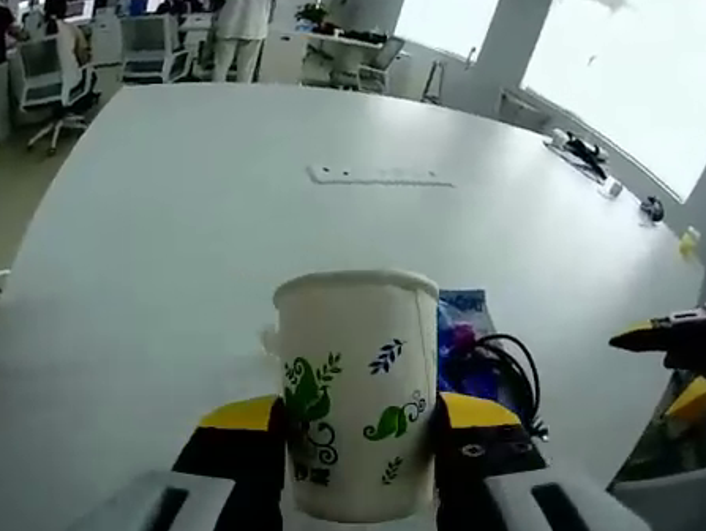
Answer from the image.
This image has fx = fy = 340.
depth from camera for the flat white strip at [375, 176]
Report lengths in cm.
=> 57.2 centimetres.
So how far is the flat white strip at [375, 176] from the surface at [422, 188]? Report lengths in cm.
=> 8.9 centimetres.
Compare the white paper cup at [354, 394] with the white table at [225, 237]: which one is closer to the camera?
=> The white paper cup.
